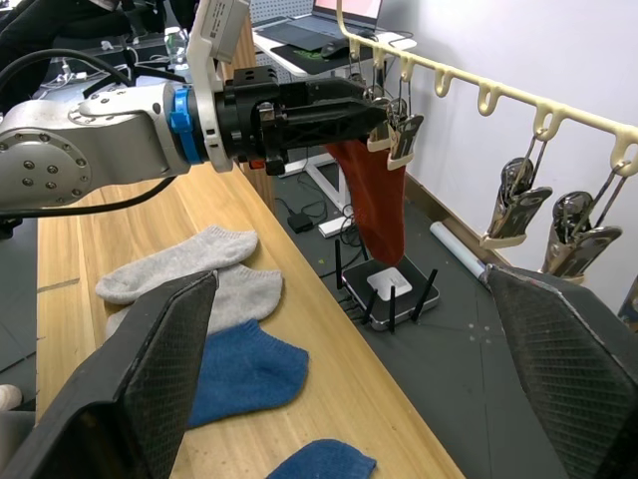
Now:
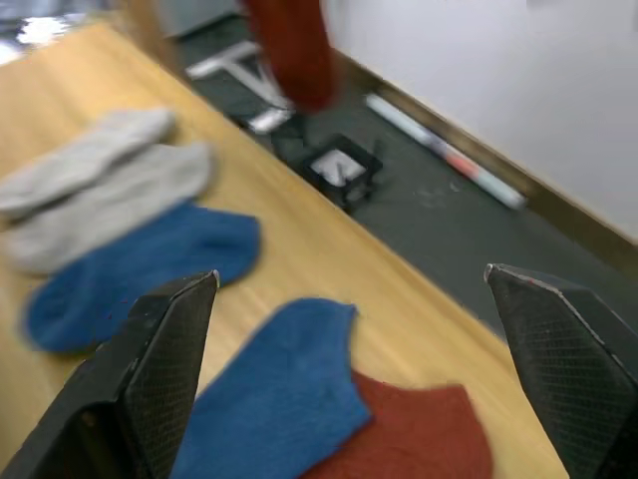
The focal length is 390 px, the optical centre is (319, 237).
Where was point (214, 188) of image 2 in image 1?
[277, 314]
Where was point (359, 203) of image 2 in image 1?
[406, 323]
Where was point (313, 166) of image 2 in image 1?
[369, 279]
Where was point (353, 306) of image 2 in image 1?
[374, 462]
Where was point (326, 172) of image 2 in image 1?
[380, 287]
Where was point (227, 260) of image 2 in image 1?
[276, 387]
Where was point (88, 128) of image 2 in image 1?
[189, 236]
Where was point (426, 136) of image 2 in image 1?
[482, 271]
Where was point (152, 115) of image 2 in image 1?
[242, 238]
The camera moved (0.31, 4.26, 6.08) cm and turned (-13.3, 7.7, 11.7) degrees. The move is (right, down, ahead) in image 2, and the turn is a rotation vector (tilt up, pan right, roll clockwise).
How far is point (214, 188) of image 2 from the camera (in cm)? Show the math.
In image 1: (277, 314)
Lens distortion: small
With the camera's turn undone = (277, 314) rotated by (13.3, -7.7, -11.7) degrees = (232, 236)
Disparity in y = 236 - 188 = 48 px
Pixels from centre = 236 - 237 = -1 px
Depth = (focal length * move down - pixels from centre * move ahead) / disparity = (390 * 4.26 - (-1) * 6.08) / 48 = (1661.4 - (-6.08)) / 48 = 1667.48 / 48 = 34.7 cm
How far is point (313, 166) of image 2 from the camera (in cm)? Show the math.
In image 1: (369, 279)
Lens distortion: small
With the camera's turn undone = (369, 279) rotated by (13.3, -7.7, -11.7) degrees = (315, 183)
Disparity in y = 183 - 166 = 17 px
Pixels from centre = 183 - 237 = -54 px
Depth = (focal length * move down - pixels from centre * move ahead) / disparity = (390 * 4.26 - (-54) * 6.08) / 17 = (1661.4 - (-328.32)) / 17 = 1989.72 / 17 = 117.0 cm
